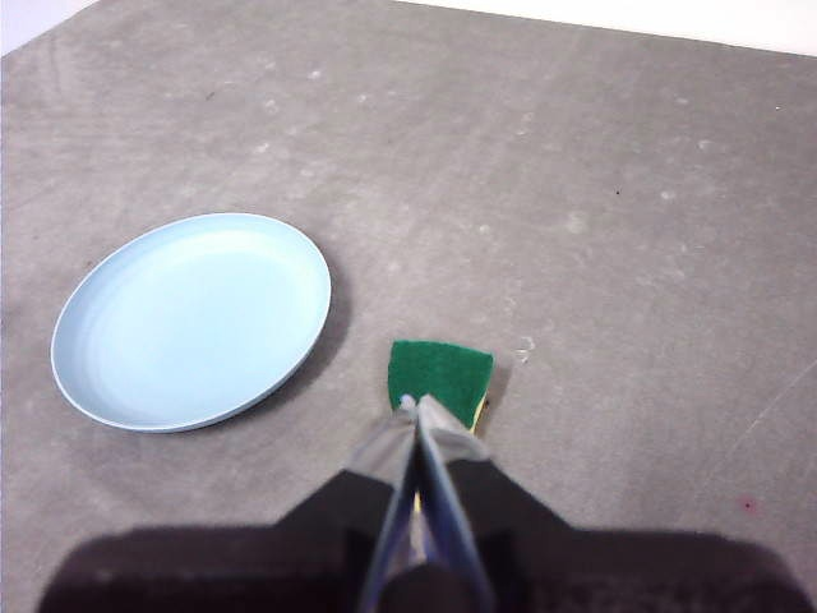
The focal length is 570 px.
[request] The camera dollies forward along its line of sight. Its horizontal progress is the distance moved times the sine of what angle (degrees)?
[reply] roughly 39 degrees
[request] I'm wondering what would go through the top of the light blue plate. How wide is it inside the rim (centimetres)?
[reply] roughly 19.0 cm
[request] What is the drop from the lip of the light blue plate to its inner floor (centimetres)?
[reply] roughly 1.8 cm
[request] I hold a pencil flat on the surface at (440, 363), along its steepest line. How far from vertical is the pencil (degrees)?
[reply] roughly 86 degrees
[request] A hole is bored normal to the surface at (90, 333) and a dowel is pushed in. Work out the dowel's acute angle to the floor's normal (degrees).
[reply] roughly 22 degrees
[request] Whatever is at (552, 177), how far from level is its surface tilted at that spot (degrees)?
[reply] roughly 0 degrees
